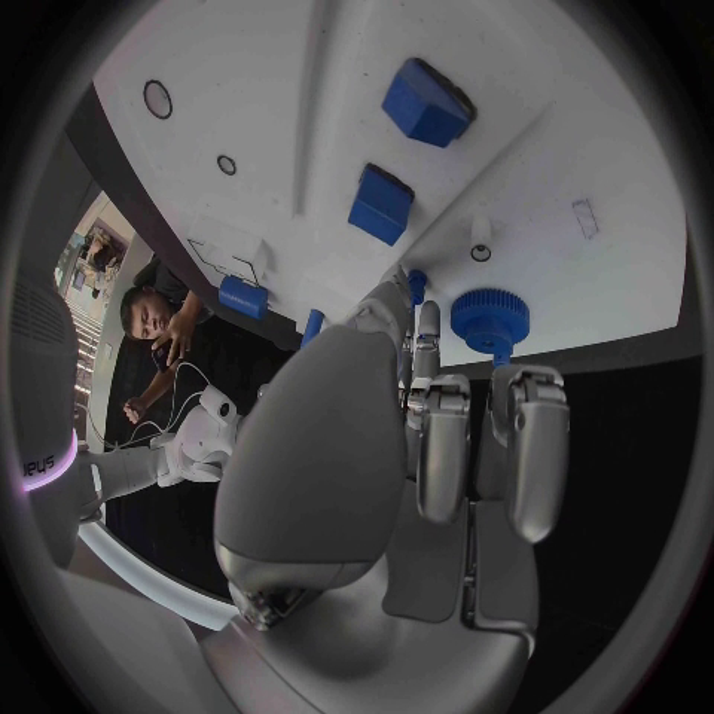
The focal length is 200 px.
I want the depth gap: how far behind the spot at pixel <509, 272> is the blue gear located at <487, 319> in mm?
24
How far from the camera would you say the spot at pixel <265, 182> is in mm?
83
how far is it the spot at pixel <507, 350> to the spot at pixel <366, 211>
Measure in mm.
127
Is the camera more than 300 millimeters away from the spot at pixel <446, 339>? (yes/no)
No
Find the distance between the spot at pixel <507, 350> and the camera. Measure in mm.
123
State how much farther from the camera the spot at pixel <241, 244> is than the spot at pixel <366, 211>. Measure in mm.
70
